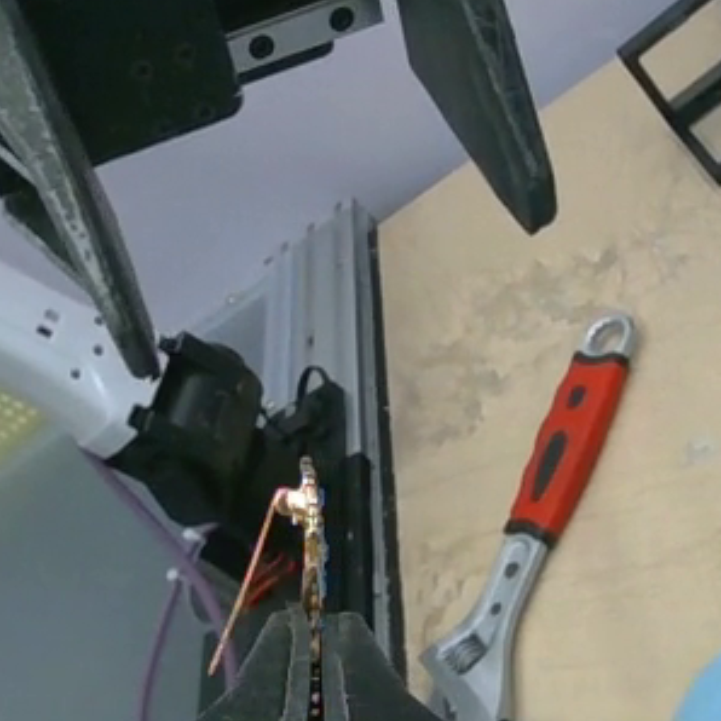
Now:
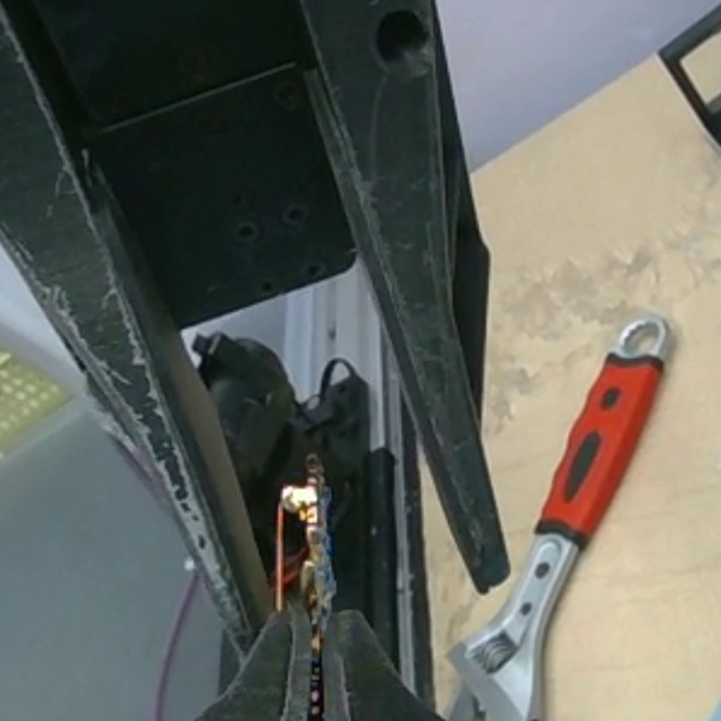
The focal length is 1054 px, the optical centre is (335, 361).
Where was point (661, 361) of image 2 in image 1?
[626, 358]
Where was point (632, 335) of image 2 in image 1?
[599, 333]
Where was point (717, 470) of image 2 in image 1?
[681, 465]
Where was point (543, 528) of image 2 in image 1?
[512, 528]
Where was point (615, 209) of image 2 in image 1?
[583, 208]
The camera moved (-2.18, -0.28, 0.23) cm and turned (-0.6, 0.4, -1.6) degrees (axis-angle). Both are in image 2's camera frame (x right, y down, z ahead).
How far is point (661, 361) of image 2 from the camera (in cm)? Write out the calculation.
Match in image 1: (626, 358)
Lens distortion: small
With the camera's turn undone = (626, 358) rotated by (0.6, -0.4, 1.6) degrees = (618, 355)
Parallax in x = 618 − 661 = -43 px
Pixels from centre = 618 − 335 = 283 px
Depth = (focal length × move right − pixels from centre × move ahead) / parallax = (1054 × (-2.18) − 283 × 0.23) / (-43) = (-2297.72 − 65.09) / (-43) = -2362.81 / (-43) = 54.9 cm
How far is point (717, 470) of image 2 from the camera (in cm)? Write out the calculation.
Match in image 1: (681, 465)
Lens distortion: small
With the camera's turn undone = (681, 465) rotated by (0.6, -0.4, 1.6) degrees = (670, 463)
Parallax in x = 670 − 717 = -47 px
Pixels from centre = 670 − 335 = 335 px
Depth = (focal length × move right − pixels from centre × move ahead) / parallax = (1054 × (-2.18) − 335 × 0.23) / (-47) = (-2297.72 − 77.05) / (-47) = -2374.77 / (-47) = 50.5 cm
